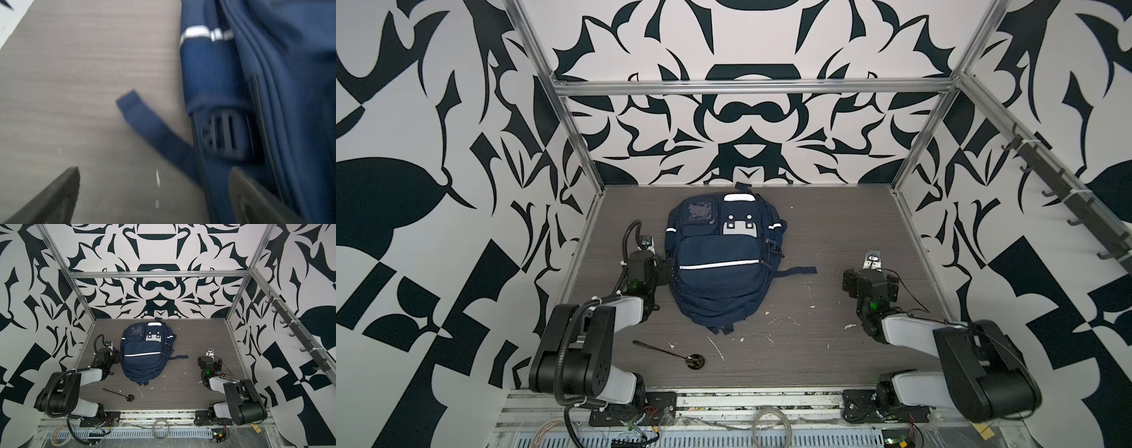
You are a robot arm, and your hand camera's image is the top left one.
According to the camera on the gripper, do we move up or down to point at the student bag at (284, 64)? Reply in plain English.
It's up.
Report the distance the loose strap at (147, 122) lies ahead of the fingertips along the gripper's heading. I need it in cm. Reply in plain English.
Still 7.0 cm.
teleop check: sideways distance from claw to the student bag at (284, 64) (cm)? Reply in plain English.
My estimate is 10.4 cm right.
